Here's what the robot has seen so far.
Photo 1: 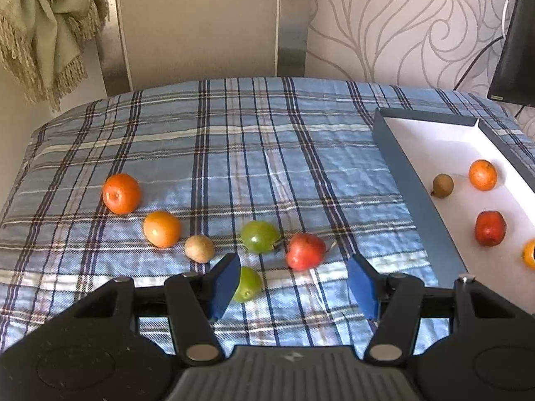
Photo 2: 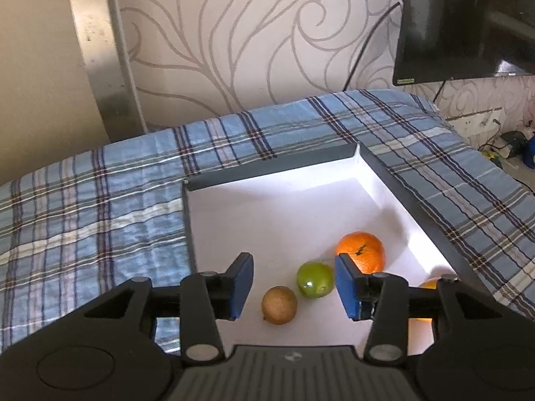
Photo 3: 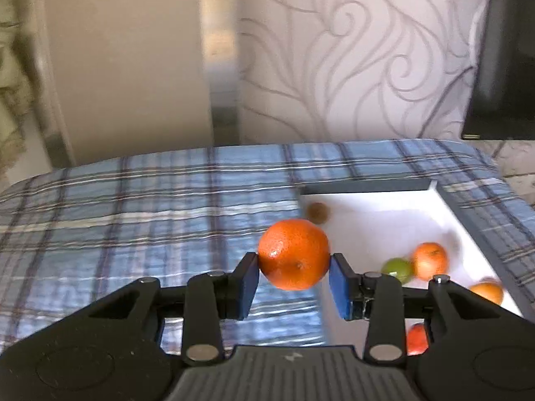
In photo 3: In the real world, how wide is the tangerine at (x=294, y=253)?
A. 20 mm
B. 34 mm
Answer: B
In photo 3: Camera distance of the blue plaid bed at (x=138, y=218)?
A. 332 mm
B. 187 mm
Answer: A
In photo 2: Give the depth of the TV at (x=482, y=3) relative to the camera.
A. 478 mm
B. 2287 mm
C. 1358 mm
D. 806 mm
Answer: A
